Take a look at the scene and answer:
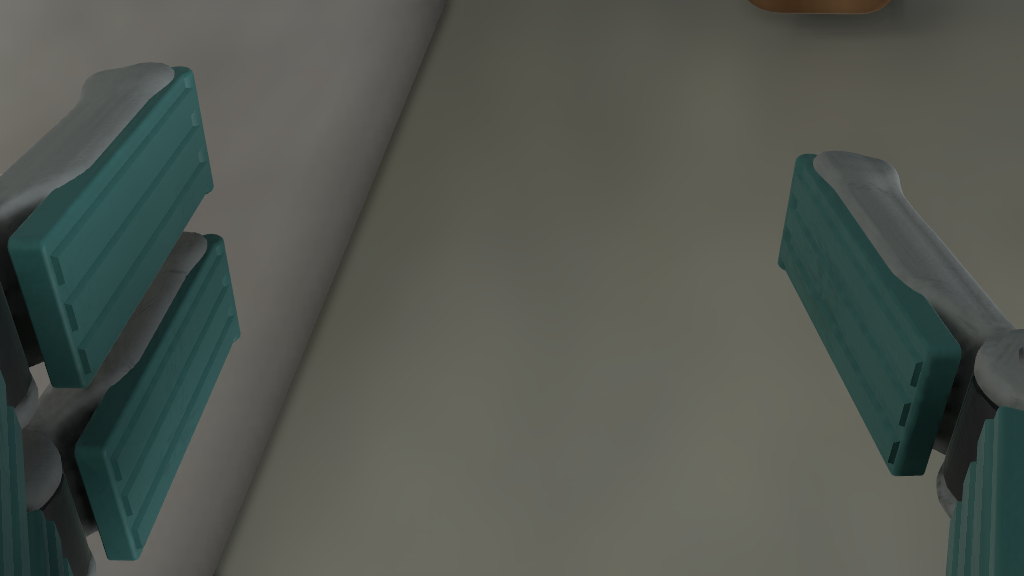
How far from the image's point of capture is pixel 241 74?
0.367 meters

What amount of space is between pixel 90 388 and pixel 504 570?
253 millimetres

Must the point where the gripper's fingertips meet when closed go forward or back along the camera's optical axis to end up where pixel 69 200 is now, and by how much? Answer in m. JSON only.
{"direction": "back", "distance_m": 0.035}

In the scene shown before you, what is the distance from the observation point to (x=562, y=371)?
367 millimetres

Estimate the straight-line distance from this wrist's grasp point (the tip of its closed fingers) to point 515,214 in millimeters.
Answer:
274

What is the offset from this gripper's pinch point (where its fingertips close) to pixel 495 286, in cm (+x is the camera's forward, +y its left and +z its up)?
(26.3, 0.6, -0.4)

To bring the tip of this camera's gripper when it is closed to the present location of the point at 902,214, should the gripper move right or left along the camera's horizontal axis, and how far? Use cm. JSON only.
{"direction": "right", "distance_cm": 5.1}

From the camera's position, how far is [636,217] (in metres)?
0.382

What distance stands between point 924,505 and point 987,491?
0.774ft

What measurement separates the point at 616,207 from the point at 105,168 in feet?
0.971

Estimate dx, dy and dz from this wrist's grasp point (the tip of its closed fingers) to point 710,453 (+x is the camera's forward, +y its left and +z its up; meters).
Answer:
(0.199, -0.069, -0.062)

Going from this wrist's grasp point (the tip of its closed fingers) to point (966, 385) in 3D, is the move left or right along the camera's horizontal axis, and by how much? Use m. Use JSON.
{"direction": "right", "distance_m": 0.051}

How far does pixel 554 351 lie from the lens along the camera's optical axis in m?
0.372

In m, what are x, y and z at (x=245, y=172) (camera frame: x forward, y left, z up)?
(0.376, 0.104, 0.045)

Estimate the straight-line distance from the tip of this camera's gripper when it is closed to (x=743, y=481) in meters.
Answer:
0.218

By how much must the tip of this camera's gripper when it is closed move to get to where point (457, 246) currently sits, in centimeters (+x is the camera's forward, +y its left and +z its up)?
(27.9, 2.2, 1.3)

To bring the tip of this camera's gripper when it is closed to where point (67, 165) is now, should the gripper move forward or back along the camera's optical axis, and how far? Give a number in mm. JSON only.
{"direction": "back", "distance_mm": 30}

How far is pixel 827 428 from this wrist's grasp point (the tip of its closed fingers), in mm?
221

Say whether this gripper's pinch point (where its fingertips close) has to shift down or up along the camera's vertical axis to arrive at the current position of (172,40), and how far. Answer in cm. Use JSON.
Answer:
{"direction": "up", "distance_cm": 8.1}

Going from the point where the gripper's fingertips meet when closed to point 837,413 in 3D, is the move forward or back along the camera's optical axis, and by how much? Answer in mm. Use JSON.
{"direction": "forward", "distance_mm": 188}
